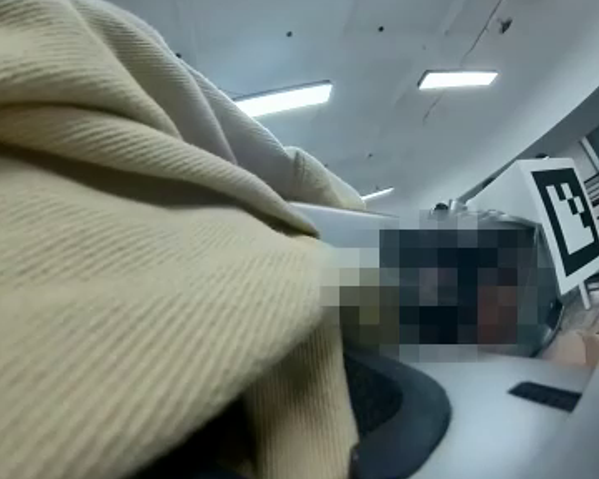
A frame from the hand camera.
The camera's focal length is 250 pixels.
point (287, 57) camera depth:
2.06 metres
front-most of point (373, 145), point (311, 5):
point (311, 5)
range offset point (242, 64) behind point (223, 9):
0.59 metres
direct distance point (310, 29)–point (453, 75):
1.41 metres
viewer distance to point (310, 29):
1.81 metres
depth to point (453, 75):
1.88 metres
